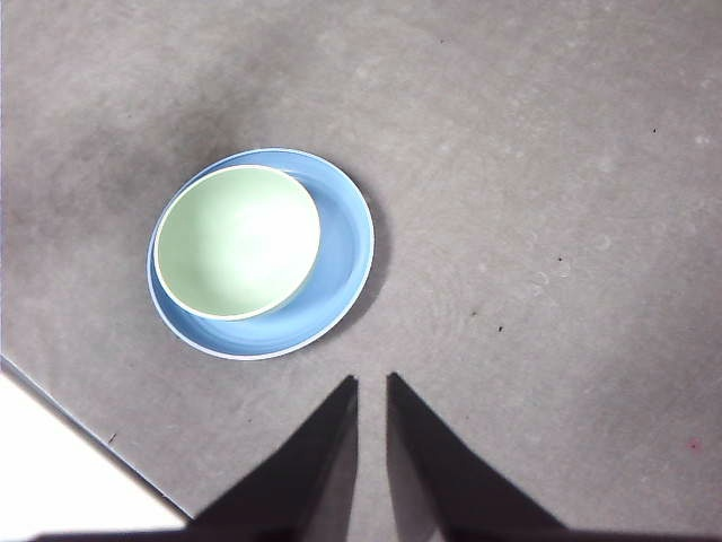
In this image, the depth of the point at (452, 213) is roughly 46.6 centimeters.
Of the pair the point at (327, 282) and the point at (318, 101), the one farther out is the point at (318, 101).
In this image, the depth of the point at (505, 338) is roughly 41.9 centimeters.
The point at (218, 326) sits 44.2 centimeters from the camera.
